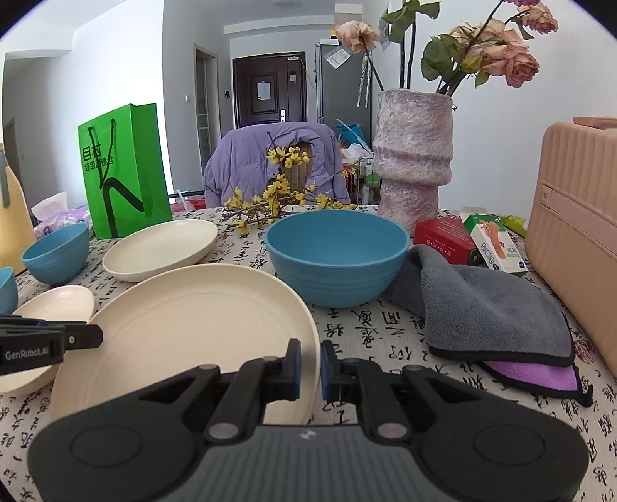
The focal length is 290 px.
measured depth of the spot at <364, 320>	0.281m
distance from camera to the spot at <309, 375>	0.133m
the spot at <505, 216> depth (from camera)	0.513m
the spot at <447, 370> range from camera	0.218m
depth order the spot at <101, 331> vs the spot at <181, 110> - farther	the spot at <181, 110>
dist the spot at <505, 216> to the spot at <364, 320>	0.476m
the spot at <260, 95> distance from lens	3.967m
